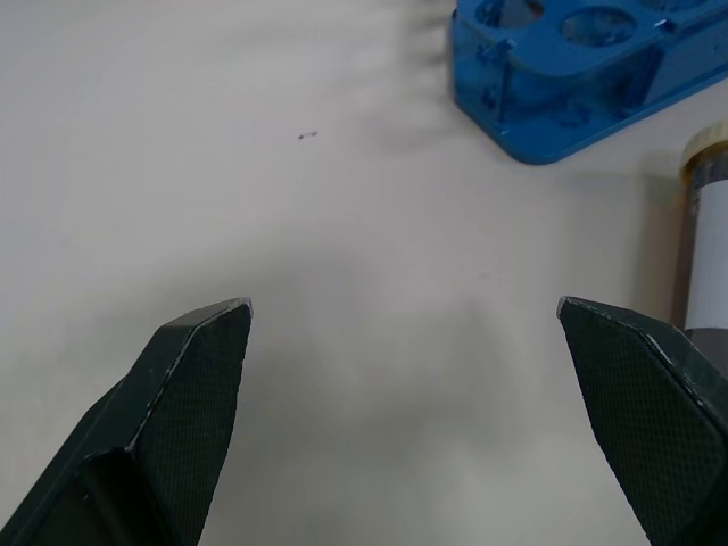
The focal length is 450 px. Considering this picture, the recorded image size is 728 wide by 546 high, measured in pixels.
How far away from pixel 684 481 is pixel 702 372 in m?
0.016

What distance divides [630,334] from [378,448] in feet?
0.254

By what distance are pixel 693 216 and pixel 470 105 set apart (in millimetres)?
103

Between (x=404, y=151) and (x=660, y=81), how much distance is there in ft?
0.355

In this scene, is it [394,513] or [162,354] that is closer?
[162,354]

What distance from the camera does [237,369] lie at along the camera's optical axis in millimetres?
92

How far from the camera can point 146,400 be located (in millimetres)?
61

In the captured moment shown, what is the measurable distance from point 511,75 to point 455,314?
0.104 meters

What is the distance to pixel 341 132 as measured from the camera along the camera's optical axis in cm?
21.6

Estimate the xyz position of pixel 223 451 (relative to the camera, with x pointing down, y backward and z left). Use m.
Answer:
(0.032, -0.082, 0.026)

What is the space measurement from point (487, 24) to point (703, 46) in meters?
0.087

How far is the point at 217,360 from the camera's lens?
81 millimetres

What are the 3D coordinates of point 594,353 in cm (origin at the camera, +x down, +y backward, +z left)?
(1.5, -8.7, -4.5)

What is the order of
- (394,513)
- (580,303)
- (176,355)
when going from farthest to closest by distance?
(394,513) > (580,303) > (176,355)

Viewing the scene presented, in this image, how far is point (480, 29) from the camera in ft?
0.599

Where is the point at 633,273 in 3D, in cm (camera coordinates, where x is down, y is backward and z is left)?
(-0.1, -15.4, -9.3)

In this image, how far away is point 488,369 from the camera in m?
0.138

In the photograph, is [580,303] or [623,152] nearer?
[580,303]

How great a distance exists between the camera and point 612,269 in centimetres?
15.6

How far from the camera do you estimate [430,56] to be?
23.8 centimetres

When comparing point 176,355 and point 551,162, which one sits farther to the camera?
point 551,162

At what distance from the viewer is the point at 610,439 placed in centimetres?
8.2

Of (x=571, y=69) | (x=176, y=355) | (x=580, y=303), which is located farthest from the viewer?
(x=571, y=69)
